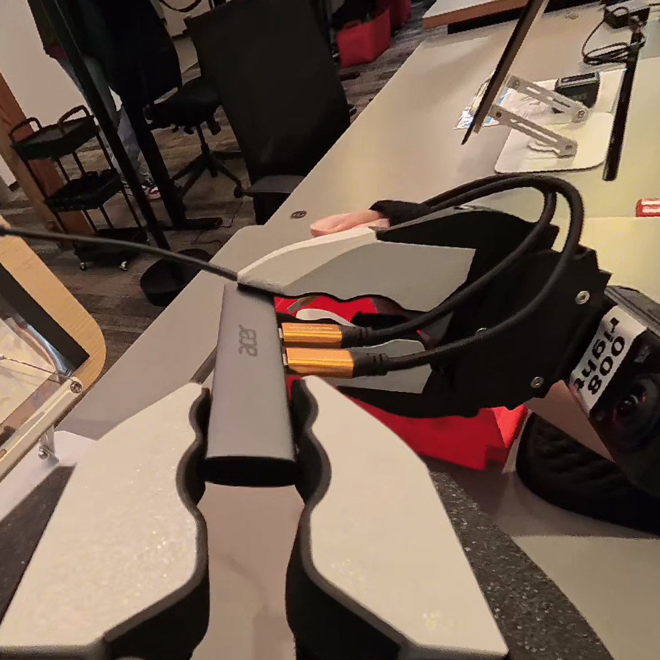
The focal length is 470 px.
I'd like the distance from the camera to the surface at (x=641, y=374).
7.1 inches or so.
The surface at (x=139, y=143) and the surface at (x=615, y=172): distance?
~100.1 inches
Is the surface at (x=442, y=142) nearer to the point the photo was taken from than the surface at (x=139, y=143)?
Yes
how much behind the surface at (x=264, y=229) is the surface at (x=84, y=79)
Just about 33.5 inches.
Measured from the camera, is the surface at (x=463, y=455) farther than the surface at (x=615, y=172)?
No
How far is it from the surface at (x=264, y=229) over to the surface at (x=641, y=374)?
My estimate is 32.9 inches.
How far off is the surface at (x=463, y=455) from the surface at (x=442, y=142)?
Close to 34.9 inches.
